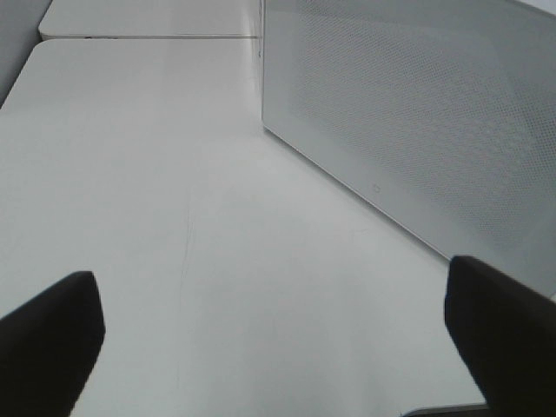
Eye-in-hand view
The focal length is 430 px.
which is nearer, pixel 413,393 or pixel 27,277
A) pixel 413,393
B) pixel 27,277
=> A
which is nearer, pixel 317,95 or pixel 435,364
A) pixel 317,95
B) pixel 435,364
=> B
which is nearer, pixel 180,121 or pixel 79,308
A) pixel 79,308
B) pixel 180,121
=> A
